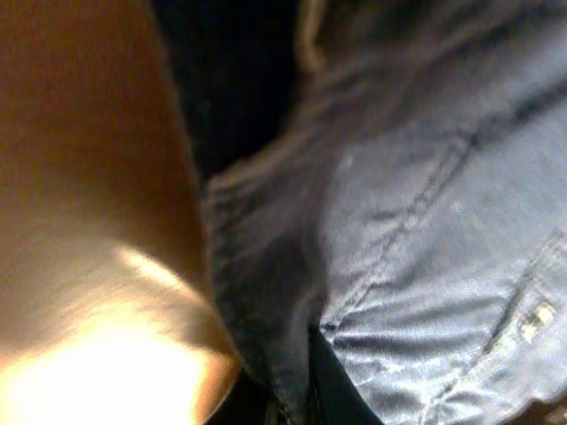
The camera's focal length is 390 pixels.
Operator: The point at (273,350) — depth in millimeters? Roughly is fine. Leave out the unit.
Robot: 85
Operator: how far is it the point at (105,388) to the point at (84,400)
Report lengths in millimeters. Roughly is fine. Leave out the unit.
Robot: 5
Operator: Depth estimate for the point at (338,384), please. Report lengths in millimeters. Roughly is fine. Leave out the unit.
Robot: 64
